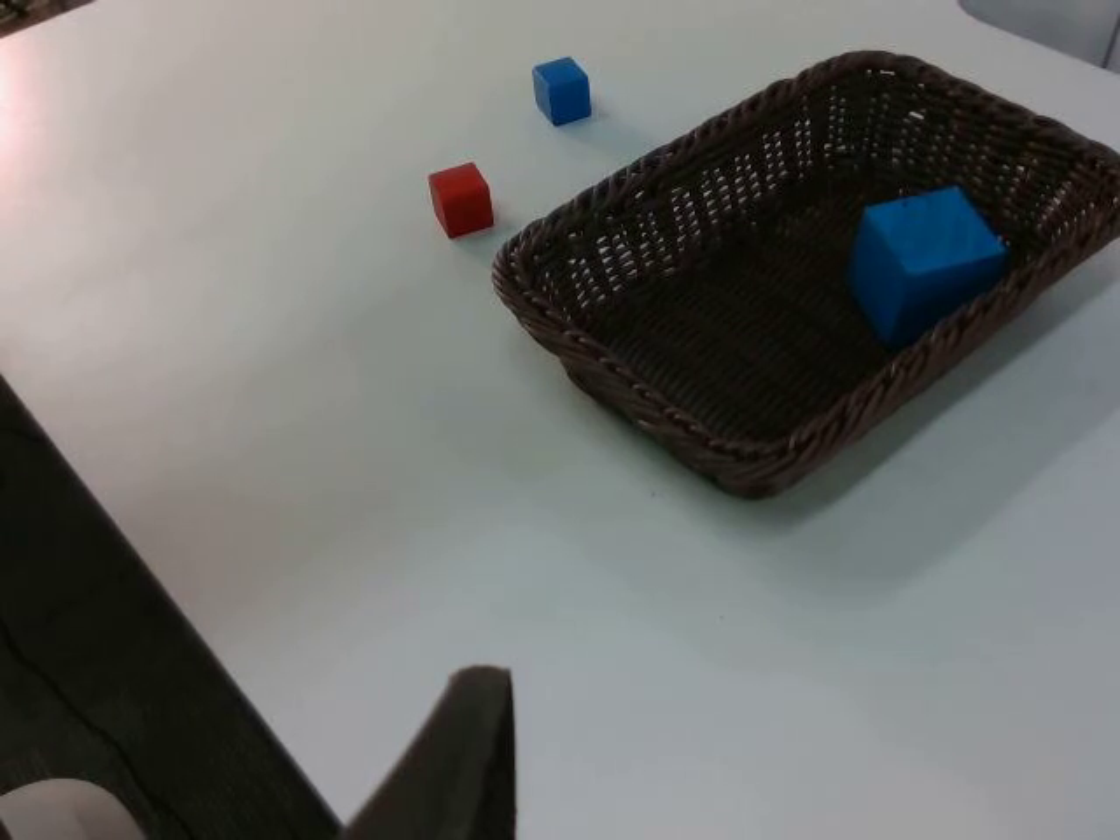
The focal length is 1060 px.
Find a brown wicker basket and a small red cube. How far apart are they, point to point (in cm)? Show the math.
Brown wicker basket: at (683, 287), depth ≈ 57.6 cm
Small red cube: at (461, 193), depth ≈ 61.8 cm
Difference across the image ≈ 13.8 cm
Depth difference = 61.8 - 57.6 = 4.2 cm
Total distance = sqrt(difference across the image^2 + depth difference^2) = sqrt(13.8^2 + 4.2^2) = 14.4 cm
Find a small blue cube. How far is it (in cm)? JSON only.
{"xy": [928, 254], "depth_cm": 49.8}
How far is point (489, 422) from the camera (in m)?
0.533
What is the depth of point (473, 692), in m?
0.108
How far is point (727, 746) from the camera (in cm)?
40.9
